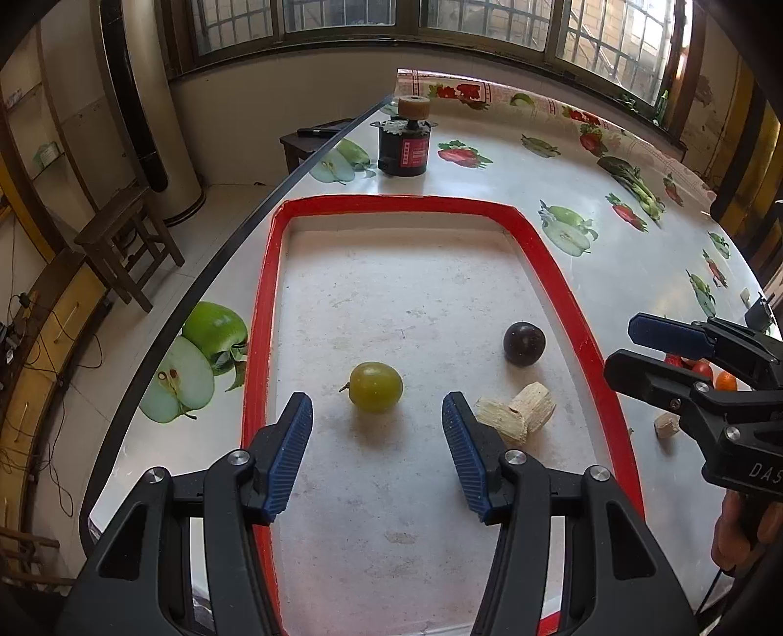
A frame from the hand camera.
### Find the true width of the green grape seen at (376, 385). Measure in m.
About 0.028 m across.

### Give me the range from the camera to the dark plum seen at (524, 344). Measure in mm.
Its depth is about 165 mm.

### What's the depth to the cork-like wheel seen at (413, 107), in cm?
25.1 cm or so.

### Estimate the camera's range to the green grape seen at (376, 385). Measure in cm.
Somewhere near 14.4 cm.

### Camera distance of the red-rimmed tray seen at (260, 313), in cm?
Roughly 15.8 cm.

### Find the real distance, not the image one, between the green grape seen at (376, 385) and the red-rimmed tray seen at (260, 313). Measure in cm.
roughly 7.4 cm

